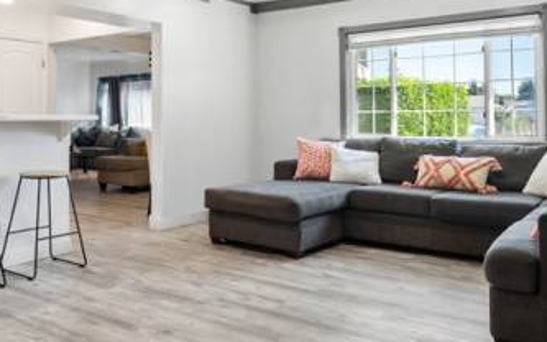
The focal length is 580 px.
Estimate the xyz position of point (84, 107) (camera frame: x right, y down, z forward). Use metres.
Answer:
(-3.82, -1.27, 11.25)

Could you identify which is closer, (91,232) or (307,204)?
(307,204)

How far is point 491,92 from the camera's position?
5605 millimetres

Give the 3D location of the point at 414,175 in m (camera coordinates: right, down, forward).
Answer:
(1.24, 0.03, 5.38)

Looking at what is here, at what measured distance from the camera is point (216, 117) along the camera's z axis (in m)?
6.09

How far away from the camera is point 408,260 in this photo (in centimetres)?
447

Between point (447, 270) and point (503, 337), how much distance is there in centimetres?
146

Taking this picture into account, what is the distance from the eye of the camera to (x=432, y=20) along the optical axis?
565 centimetres

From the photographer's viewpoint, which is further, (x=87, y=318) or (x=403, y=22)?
(x=403, y=22)

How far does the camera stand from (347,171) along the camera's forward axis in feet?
17.7

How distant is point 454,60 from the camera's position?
5.77 metres

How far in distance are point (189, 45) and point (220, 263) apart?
249cm

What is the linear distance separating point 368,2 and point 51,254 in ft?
12.9

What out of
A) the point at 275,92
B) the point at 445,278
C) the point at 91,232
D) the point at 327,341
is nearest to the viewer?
the point at 327,341

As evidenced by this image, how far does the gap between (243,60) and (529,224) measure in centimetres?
393

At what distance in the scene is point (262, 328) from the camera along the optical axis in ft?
9.70

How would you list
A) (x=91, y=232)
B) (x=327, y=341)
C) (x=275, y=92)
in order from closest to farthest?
(x=327, y=341), (x=91, y=232), (x=275, y=92)

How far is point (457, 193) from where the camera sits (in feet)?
15.7

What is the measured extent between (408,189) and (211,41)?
102 inches

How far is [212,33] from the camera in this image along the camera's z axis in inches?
238

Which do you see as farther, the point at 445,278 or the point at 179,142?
the point at 179,142

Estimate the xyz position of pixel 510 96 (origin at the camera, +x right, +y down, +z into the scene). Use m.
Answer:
(2.12, -0.69, 5.52)

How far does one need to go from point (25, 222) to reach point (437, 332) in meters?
2.99
